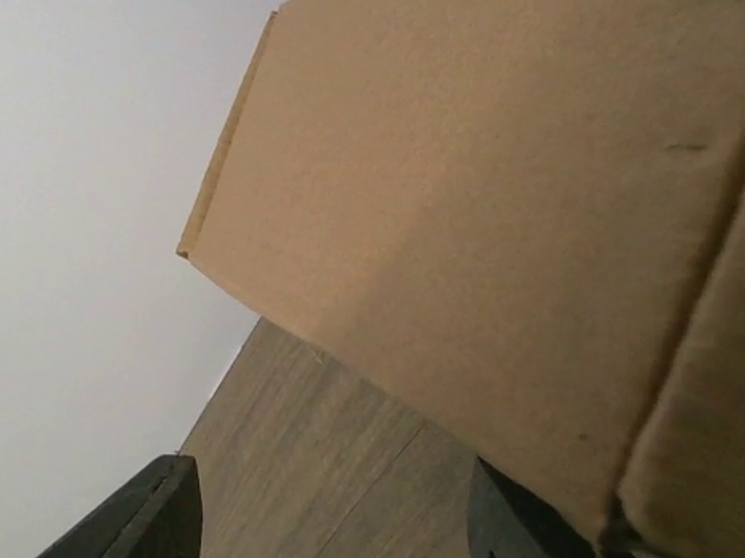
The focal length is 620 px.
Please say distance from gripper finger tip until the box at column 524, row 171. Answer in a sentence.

Distance from the claw tips to the box is estimated at 55 millimetres.

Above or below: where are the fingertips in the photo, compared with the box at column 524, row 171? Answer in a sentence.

The fingertips appear below the box at column 524, row 171 in the photo.

